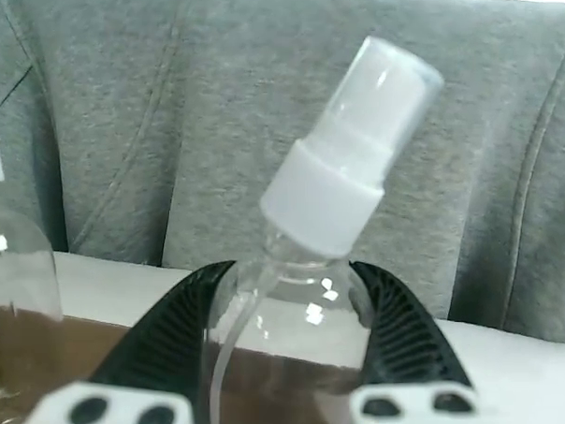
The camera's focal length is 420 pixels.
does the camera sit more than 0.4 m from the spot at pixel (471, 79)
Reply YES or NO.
NO
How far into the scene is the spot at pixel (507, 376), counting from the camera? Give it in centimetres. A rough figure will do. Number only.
21
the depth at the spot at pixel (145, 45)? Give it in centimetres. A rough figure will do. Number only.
25
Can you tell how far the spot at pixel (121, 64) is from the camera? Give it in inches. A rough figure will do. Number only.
10
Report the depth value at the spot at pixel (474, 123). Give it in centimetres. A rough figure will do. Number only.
21
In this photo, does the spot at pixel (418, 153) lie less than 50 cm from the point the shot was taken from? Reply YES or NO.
YES
